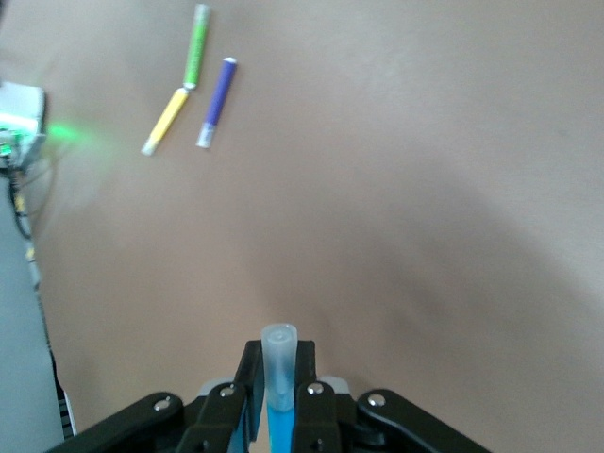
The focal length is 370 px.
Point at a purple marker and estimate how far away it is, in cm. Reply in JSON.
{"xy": [229, 63], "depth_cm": 51.8}
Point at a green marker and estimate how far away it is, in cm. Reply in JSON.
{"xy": [198, 47], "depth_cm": 56.7}
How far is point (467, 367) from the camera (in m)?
0.311
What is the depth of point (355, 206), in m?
0.390
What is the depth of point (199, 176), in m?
0.548
